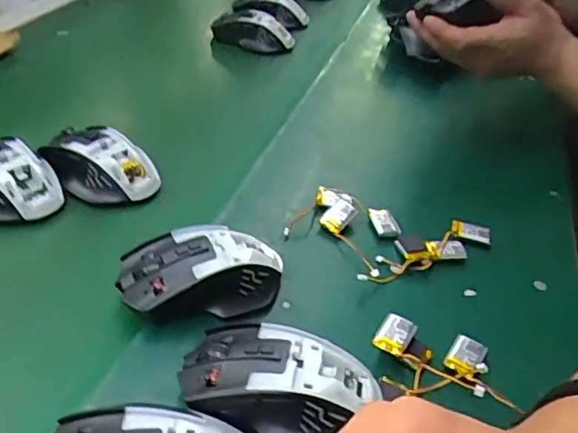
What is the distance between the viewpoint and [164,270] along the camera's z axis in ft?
1.257

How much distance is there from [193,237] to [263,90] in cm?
57.3

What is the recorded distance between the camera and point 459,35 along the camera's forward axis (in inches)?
22.32

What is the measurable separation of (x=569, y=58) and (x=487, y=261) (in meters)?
0.277

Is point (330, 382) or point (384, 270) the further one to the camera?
point (384, 270)

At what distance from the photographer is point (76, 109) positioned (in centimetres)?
146.8

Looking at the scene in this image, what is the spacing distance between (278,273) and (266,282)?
0.017m

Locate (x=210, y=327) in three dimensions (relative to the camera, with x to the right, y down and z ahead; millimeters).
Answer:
(-51, 73, 374)

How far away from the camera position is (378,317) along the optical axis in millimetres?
413

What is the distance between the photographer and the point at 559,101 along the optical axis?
643 mm

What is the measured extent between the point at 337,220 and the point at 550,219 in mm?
269

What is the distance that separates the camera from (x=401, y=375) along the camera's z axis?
0.381 metres

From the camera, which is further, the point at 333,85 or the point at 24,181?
the point at 333,85

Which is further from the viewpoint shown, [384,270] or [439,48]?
[439,48]

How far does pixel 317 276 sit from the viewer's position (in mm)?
447

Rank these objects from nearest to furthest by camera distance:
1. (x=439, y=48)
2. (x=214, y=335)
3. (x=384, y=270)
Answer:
(x=214, y=335) < (x=384, y=270) < (x=439, y=48)

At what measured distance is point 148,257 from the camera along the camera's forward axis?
396 millimetres

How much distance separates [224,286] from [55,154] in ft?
0.727

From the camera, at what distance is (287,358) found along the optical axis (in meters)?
0.322

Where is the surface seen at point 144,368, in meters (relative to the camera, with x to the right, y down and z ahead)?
(-0.092, 0.096, 0.363)

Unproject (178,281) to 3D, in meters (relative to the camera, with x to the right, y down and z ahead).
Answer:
(-0.074, 0.043, 0.379)

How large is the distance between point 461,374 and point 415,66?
496 millimetres

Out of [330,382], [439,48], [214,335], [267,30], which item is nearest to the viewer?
[330,382]
